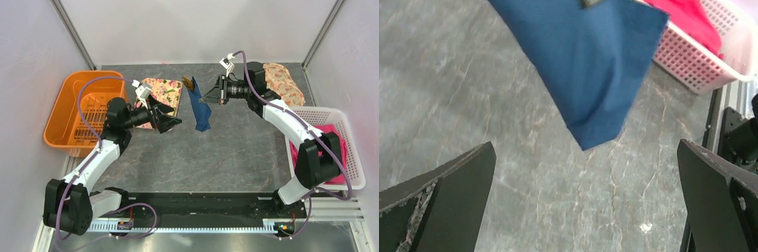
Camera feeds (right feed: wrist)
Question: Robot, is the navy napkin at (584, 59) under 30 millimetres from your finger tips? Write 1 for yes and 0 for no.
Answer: 0

